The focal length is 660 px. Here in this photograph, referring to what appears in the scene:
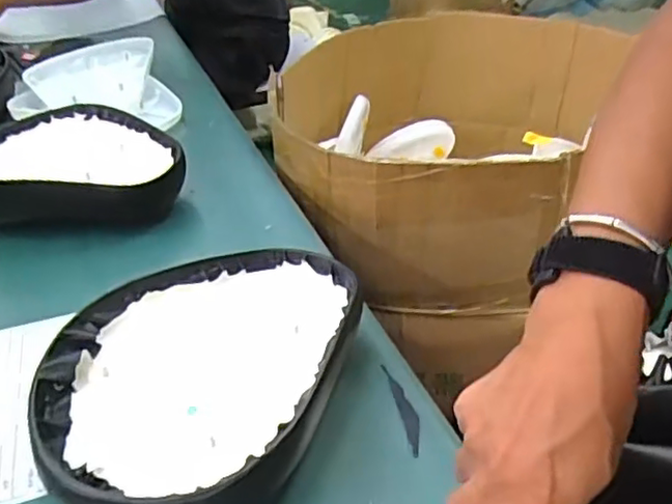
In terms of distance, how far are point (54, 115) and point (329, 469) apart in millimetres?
669

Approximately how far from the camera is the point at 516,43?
1479 millimetres

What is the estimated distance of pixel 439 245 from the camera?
2.814 feet

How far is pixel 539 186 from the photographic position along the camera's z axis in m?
0.806

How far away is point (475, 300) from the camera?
0.910m

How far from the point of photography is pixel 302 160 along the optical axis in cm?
86.5

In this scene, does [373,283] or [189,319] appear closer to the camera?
[189,319]

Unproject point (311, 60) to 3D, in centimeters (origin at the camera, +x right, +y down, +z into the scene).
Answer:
(-4.4, -34.9, 120.0)

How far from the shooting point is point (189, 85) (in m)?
1.128

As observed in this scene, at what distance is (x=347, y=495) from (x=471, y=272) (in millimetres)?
455

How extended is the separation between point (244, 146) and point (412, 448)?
585 millimetres

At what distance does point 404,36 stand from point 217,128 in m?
0.502

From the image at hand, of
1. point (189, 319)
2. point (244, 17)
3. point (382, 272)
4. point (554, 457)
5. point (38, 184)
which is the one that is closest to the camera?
point (554, 457)

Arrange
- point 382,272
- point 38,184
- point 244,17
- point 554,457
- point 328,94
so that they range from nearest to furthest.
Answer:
point 554,457 → point 38,184 → point 382,272 → point 328,94 → point 244,17

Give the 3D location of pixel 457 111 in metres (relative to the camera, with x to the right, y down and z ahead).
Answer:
(0.290, -0.334, 1.560)

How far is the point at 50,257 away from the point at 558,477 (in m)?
0.673

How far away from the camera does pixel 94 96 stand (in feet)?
3.531

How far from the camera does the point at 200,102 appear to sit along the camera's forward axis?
3.568 ft

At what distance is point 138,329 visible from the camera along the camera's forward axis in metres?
0.565

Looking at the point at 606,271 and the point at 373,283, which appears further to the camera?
the point at 373,283

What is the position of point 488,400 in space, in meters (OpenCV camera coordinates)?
(0.073, 0.071, 0.319)

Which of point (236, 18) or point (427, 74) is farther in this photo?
point (236, 18)

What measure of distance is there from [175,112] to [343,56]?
374mm
